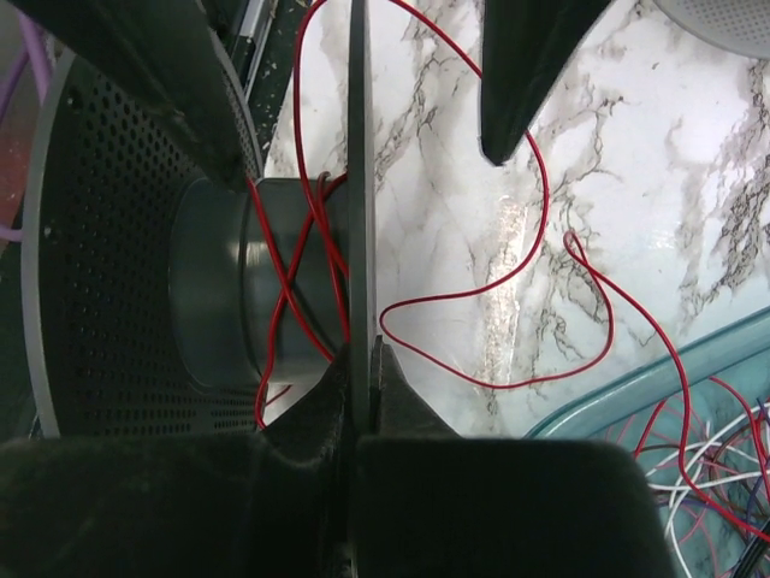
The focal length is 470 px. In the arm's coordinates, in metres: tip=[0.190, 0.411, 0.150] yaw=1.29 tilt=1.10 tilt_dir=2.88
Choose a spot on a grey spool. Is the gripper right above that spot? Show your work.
Grey spool: pixel (734, 24)
Where the gripper would land: (390, 376)
Error right in the image ≈ 0.228 m
Error up in the image ≈ 0.220 m
Image right, in the arm's axes = (cos(yaw), sin(yaw)) = (cos(1.29), sin(1.29)) = (0.277, 0.961)
Image up, in the arm's axes = (-sin(yaw), cos(yaw)) = (-0.961, 0.277)
Move = error right × image right + error up × image up = 0.228 × (0.277, 0.961) + 0.220 × (-0.961, 0.277) = (-0.148, 0.280) m
Goal = tip + move = (0.190, 0.411) + (-0.148, 0.280) = (0.042, 0.691) m
Distance to move = √((-0.148)² + 0.280²) = 0.317 m
Lined up (within 0.02 m)? 0.317 ≥ 0.02, so no
